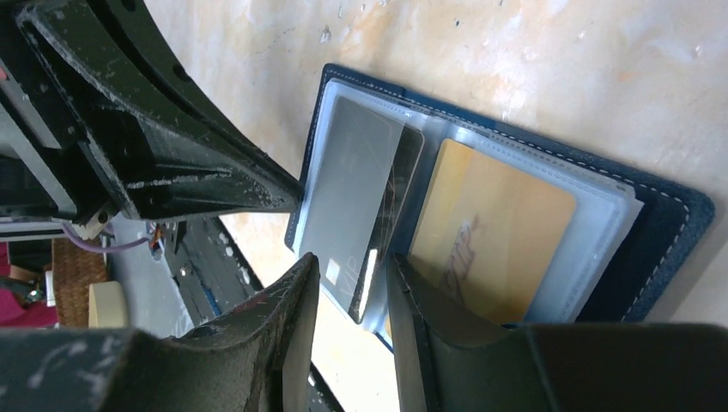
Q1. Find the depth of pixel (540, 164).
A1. About 0.100 m from the camera.

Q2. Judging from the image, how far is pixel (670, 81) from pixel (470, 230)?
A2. Around 0.062 m, point to point.

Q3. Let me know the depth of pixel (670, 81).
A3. Somewhere near 0.088 m.

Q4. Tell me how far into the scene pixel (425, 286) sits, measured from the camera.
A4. Looks like 0.104 m.

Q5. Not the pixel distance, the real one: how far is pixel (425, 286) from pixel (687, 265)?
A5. Around 0.062 m, point to point.

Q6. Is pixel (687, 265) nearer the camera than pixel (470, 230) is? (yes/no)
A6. yes

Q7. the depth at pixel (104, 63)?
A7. Roughly 0.139 m from the viewpoint.

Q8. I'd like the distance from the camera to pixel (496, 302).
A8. Estimated at 0.110 m.

